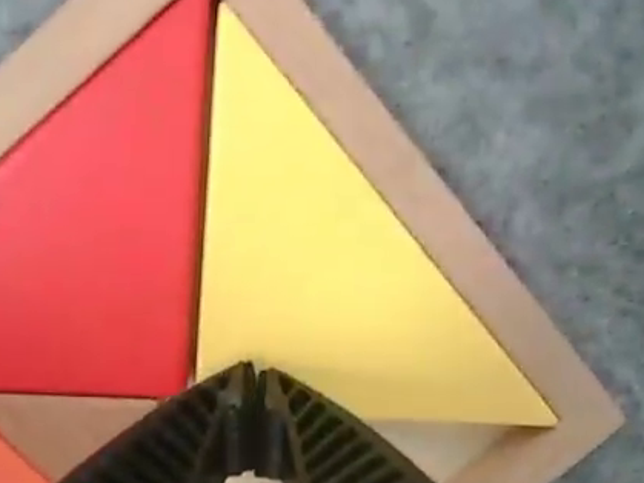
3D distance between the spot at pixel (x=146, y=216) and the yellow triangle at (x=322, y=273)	3.4 cm
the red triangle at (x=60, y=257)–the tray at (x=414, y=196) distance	6.5 cm
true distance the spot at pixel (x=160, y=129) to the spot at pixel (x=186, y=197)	1.3 cm
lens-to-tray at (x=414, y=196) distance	12.8 cm
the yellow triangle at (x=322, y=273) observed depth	13.1 cm
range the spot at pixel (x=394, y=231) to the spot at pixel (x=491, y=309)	2.4 cm
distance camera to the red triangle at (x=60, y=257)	12.3 cm
